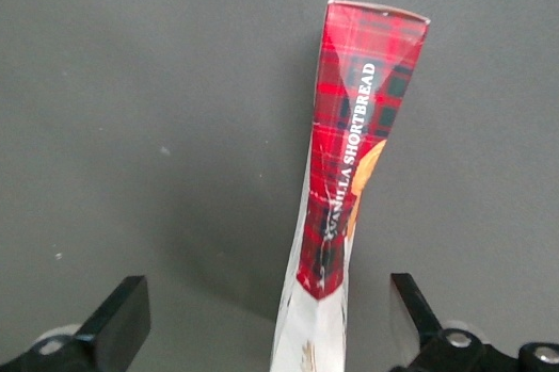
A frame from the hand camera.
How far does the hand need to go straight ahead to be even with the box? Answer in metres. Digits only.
0.013

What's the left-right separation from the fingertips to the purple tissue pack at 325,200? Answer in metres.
not in the image

